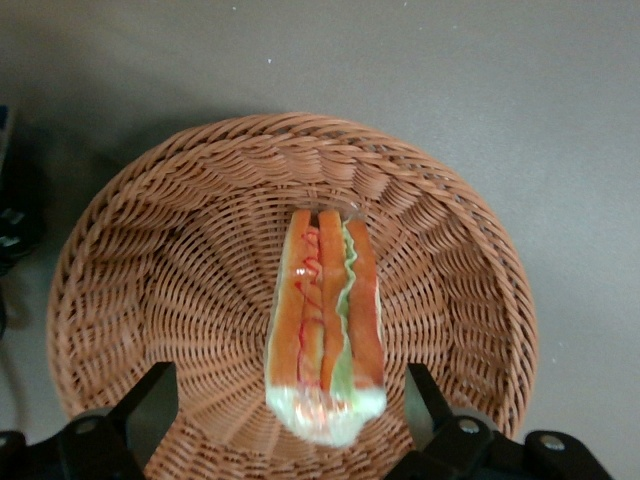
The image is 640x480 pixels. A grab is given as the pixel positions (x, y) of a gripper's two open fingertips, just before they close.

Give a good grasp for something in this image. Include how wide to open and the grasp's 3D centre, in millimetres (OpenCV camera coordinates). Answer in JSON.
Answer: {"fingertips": [[236, 344], [411, 337]], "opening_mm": 78, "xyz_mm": [0, 43, 173]}

